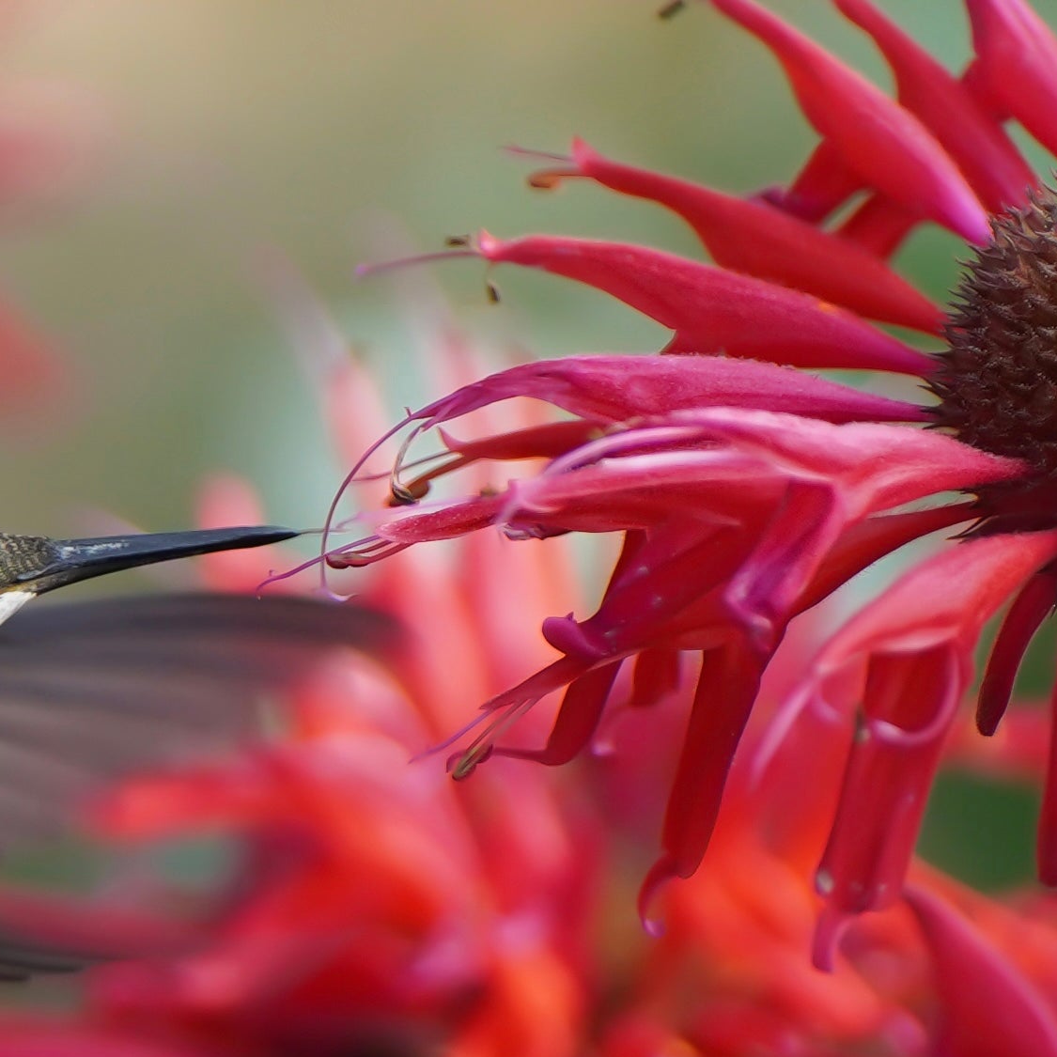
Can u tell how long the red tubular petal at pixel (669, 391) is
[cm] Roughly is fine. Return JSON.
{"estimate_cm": 3}

